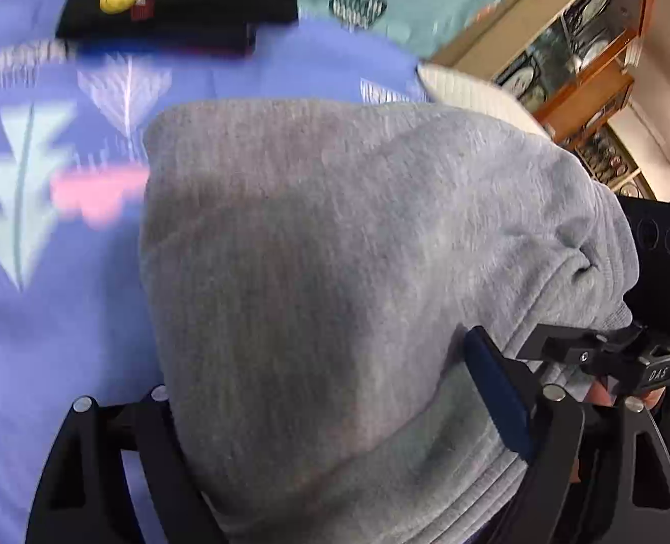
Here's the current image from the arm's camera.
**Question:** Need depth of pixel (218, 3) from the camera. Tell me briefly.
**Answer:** Roughly 18.9 cm from the viewpoint.

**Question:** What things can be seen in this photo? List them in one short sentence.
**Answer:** There is a folded grey garment, a blue patterned sheet, a folded black item, black gripper parts and a wooden cabinet with glass panels.

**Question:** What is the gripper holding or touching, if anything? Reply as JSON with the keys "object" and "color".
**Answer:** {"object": "folded fabric garment", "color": "grey"}

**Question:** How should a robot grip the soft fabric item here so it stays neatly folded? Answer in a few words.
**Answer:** Grip all the layers together

